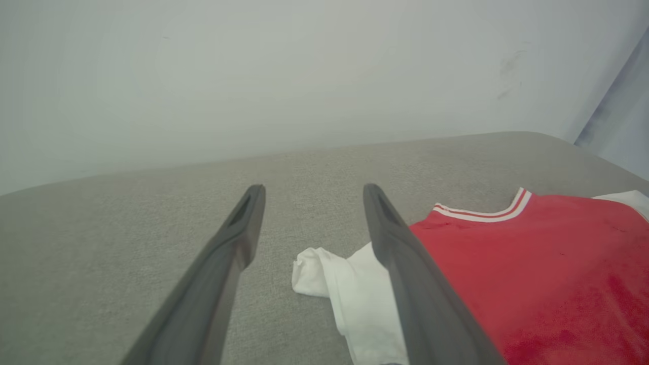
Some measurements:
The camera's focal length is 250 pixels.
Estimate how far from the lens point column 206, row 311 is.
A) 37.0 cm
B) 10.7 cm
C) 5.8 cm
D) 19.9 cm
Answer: C) 5.8 cm
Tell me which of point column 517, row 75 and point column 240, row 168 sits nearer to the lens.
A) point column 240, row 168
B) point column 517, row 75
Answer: A) point column 240, row 168
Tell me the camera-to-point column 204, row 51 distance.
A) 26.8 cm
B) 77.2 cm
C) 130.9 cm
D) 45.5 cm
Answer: D) 45.5 cm
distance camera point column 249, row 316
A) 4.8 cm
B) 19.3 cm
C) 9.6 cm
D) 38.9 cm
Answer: B) 19.3 cm
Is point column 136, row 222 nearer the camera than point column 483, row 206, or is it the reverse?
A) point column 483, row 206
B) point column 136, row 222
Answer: B) point column 136, row 222
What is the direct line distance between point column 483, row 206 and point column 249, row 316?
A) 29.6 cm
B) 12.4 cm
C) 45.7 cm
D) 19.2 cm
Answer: A) 29.6 cm
